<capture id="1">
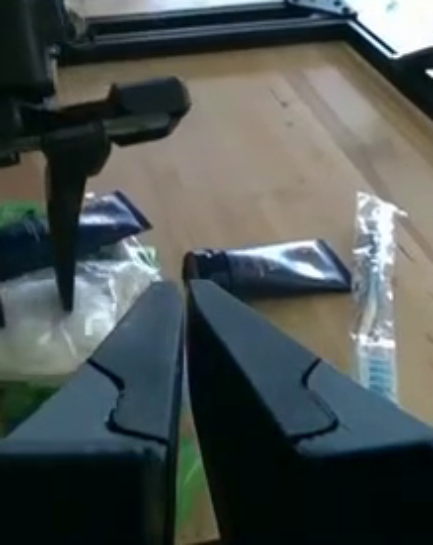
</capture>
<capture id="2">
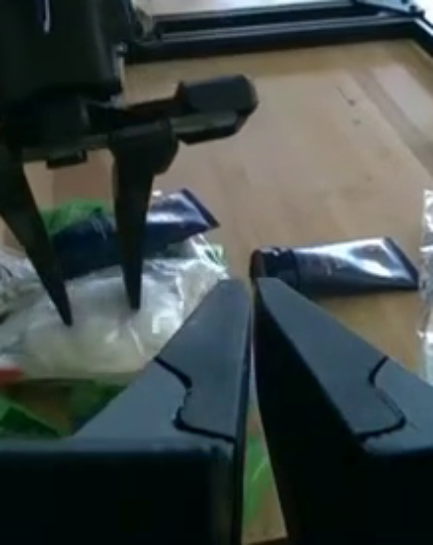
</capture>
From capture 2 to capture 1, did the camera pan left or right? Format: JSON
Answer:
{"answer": "right"}
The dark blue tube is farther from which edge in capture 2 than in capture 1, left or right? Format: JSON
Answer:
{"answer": "left"}
